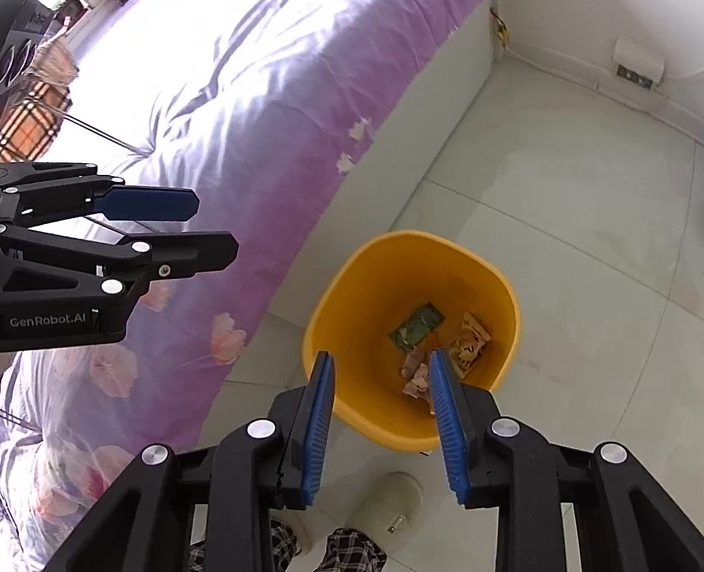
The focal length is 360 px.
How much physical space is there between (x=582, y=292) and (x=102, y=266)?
0.781 m

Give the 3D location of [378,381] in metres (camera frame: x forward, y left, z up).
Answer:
(0.568, -0.041, -0.153)

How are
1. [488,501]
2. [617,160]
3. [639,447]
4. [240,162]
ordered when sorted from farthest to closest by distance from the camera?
[617,160]
[639,447]
[240,162]
[488,501]

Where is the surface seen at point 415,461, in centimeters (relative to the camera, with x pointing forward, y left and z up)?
(66.3, -12.0, -35.3)

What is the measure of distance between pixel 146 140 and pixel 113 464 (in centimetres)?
51.4

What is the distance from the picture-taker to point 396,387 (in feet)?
1.844

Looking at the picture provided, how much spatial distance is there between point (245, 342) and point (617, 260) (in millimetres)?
742

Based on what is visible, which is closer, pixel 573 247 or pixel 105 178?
pixel 105 178

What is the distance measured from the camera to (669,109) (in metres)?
0.612

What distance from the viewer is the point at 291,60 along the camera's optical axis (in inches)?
15.28

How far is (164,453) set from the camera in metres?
0.073

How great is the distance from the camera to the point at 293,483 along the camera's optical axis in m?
0.072

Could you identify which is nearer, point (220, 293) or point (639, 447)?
point (220, 293)

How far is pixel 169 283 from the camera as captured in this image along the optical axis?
37.5 cm

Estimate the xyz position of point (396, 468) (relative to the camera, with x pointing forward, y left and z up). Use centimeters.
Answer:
(67.0, -8.4, -37.1)

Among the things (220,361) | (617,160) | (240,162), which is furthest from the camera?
(617,160)

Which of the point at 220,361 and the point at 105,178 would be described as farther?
the point at 220,361

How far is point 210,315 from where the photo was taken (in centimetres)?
40.1

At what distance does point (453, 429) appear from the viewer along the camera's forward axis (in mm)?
86

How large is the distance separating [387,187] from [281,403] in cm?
66.6

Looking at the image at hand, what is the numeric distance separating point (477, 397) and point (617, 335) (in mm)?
711

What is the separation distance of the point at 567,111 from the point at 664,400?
763 millimetres

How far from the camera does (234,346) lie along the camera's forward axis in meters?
0.439
